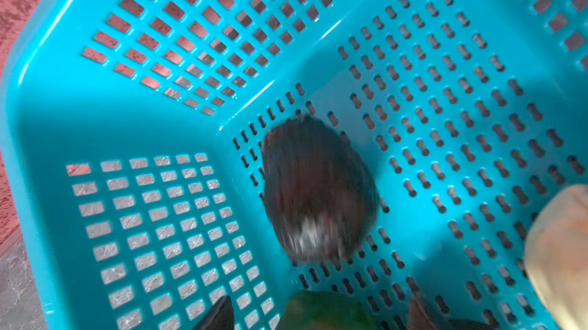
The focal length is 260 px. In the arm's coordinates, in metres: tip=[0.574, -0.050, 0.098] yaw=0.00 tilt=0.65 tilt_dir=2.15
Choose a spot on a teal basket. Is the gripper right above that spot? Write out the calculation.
Teal basket: pixel (495, 63)
Spot straight below the gripper: (360, 257)
Offset right in the image ≈ 0.076 m
Offset up in the image ≈ 0.105 m
Image right, in the arm's axes = (cos(yaw), sin(yaw)) = (cos(0.00), sin(0.00)) = (1.000, 0.000)
Image up, in the arm's axes = (-sin(yaw), cos(yaw)) = (0.000, 1.000)
Move = offset right * image right + offset up * image up = 0.076 * (1.000, 0.000) + 0.105 * (0.000, 1.000) = (0.076, 0.105) m
New position = tip + move = (0.574, -0.050) + (0.076, 0.105) = (0.650, 0.055) m
Length of the move = sqrt(0.076^2 + 0.105^2) = 0.130 m
Lined up (within 0.02 m)? 0.130 >= 0.02, so no
